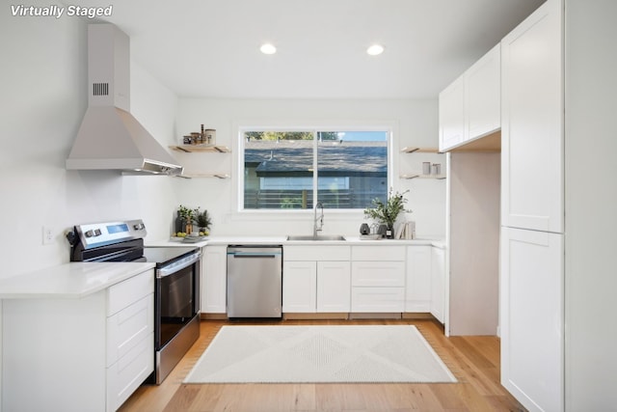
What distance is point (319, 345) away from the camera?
10.0 ft

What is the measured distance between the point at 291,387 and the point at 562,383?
158cm

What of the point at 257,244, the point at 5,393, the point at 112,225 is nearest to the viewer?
the point at 5,393

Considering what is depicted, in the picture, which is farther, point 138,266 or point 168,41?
point 168,41

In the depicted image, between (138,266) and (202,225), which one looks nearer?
(138,266)

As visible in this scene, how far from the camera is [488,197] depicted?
3309mm

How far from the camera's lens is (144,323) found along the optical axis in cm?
225

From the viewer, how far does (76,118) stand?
7.99 feet

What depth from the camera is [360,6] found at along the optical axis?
2.30m

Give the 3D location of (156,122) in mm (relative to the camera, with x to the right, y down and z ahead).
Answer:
(-1620, -895, 3676)

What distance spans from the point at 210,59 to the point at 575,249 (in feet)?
10.00

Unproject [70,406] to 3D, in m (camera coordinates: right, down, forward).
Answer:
(-1.26, 1.06, 1.82)

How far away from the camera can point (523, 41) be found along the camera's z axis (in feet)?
6.50

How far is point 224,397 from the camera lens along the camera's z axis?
2275mm

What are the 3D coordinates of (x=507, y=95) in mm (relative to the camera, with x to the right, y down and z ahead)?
(1252, -697, 2166)

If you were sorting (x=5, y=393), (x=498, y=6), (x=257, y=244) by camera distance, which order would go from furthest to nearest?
(x=257, y=244)
(x=498, y=6)
(x=5, y=393)

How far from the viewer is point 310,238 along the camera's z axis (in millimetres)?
4207

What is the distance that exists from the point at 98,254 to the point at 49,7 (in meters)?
1.66

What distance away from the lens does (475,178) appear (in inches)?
130

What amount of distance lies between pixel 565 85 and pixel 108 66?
2858mm

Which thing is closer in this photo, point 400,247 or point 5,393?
point 5,393

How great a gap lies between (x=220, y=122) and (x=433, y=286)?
3143 millimetres

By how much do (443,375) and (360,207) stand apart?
2284 millimetres
